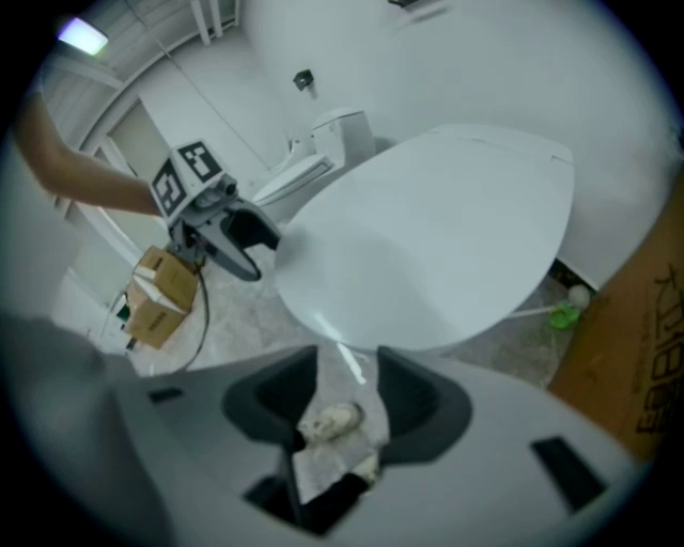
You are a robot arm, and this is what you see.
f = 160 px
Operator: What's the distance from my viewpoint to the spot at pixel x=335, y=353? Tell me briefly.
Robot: 58 cm.
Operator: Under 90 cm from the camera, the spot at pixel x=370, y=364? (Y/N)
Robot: Y.
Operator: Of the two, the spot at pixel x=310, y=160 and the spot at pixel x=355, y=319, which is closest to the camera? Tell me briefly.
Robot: Closer: the spot at pixel x=355, y=319
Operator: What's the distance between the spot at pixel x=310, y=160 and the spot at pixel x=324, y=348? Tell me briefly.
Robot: About 95 cm.
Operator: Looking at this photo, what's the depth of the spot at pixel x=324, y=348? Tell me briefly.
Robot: Roughly 60 cm from the viewpoint.
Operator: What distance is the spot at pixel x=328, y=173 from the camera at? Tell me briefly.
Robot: About 74 cm.
